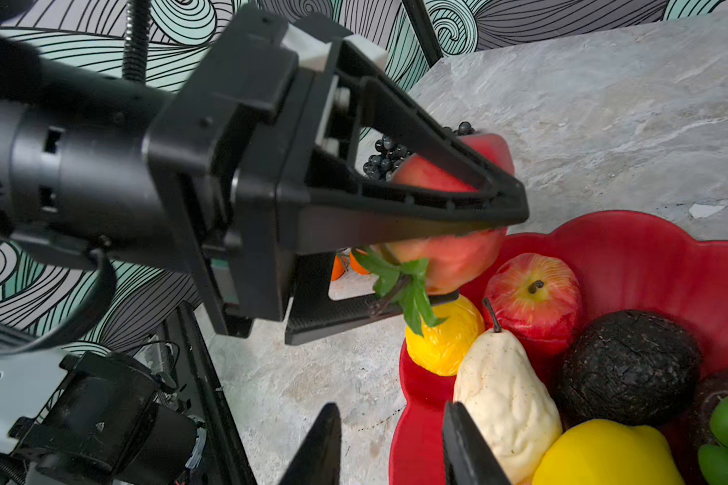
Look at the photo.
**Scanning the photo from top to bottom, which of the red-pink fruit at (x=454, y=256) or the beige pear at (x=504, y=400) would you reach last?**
the beige pear

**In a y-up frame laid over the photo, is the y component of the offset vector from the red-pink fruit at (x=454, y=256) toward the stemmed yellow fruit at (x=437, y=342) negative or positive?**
negative

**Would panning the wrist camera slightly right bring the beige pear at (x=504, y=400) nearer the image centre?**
yes

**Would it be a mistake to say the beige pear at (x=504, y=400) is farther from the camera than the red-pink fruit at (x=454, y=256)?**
no

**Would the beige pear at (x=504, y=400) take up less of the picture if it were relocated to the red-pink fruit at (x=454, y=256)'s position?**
no

